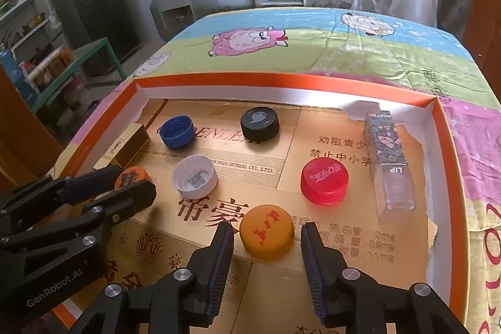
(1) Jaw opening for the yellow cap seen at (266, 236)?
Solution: About 2.9 cm, judging by the image.
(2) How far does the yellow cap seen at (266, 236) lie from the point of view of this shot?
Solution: It's 12.1 cm away.
